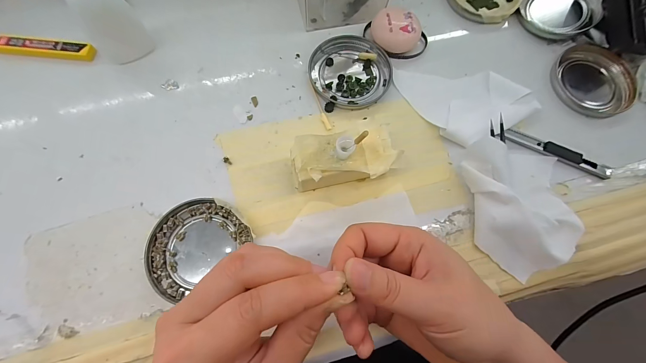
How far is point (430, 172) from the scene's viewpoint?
0.252 m

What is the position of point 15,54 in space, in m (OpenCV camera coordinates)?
(-0.290, -0.120, 0.265)

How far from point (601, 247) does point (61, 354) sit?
42.4 cm

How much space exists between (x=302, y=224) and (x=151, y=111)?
0.175 metres

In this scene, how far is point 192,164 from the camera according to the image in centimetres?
24.7

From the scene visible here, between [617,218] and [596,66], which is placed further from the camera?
[596,66]

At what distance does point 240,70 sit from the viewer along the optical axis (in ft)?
0.914

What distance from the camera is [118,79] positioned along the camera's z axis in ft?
0.890

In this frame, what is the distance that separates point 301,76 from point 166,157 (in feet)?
0.478

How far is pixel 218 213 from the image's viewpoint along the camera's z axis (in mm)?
231

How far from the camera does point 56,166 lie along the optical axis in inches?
9.51

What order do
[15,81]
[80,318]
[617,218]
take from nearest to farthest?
1. [80,318]
2. [617,218]
3. [15,81]

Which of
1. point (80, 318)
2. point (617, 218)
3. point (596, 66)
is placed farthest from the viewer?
point (596, 66)

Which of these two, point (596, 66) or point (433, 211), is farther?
point (596, 66)

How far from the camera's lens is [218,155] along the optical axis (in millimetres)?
249

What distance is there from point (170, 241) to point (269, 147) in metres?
0.112

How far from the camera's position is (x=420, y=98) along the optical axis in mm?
273

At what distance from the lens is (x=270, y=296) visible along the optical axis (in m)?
0.122

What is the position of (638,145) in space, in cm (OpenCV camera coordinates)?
(30.3, -3.5, 27.0)

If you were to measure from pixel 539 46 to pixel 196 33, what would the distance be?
36.3 cm

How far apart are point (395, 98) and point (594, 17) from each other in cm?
22.4

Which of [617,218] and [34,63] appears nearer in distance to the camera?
[617,218]

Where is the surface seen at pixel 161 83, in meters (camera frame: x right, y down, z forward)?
(-0.156, -0.095, 0.270)
